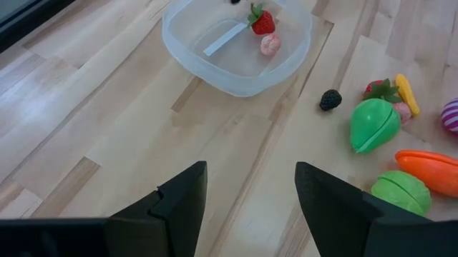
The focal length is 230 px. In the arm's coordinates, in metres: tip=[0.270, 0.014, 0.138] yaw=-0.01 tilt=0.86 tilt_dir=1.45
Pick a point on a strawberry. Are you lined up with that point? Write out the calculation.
Strawberry: at (264, 21)
Where the gripper would land, going straight down: (224, 216)
Error right in the picture ≈ 0.046 m
Error up in the picture ≈ 0.246 m
Picture right, in the arm's axes = (cos(yaw), sin(yaw)) = (cos(-0.01), sin(-0.01)) = (1.000, -0.010)
Picture up, in the arm's axes = (-sin(yaw), cos(yaw)) = (0.010, 1.000)
Move = error right · picture right + error up · picture up = 0.046 · (1.000, -0.010) + 0.246 · (0.010, 1.000) = (0.048, 0.246) m
Goal = tip + move = (0.270, 0.014) + (0.048, 0.246) = (0.318, 0.260) m
Distance to move = √(0.048² + 0.246²) = 0.251 m
Lined up (within 0.02 m)? 0.251 ≥ 0.02, so no
